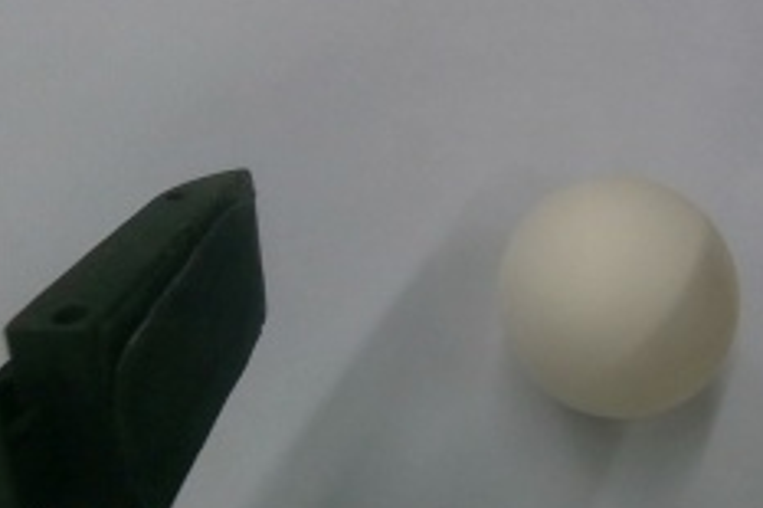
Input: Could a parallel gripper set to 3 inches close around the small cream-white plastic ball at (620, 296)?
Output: yes
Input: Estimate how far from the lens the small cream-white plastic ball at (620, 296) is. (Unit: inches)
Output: ~4.2 inches
